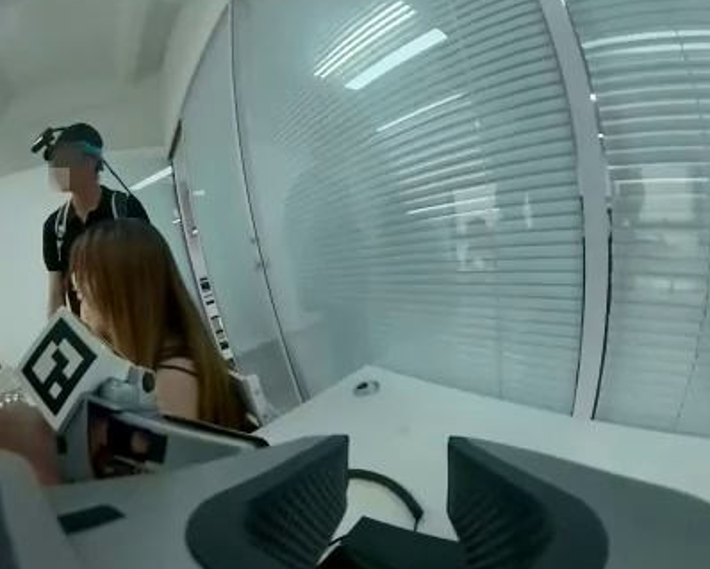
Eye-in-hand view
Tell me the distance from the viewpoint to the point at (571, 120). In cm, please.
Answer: 27.9 cm
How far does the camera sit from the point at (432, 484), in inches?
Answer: 11.9 in
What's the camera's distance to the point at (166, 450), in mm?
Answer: 134 mm
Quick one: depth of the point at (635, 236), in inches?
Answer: 9.8 in
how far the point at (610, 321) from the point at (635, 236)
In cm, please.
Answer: 13.2 cm
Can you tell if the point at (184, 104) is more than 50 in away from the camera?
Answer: yes
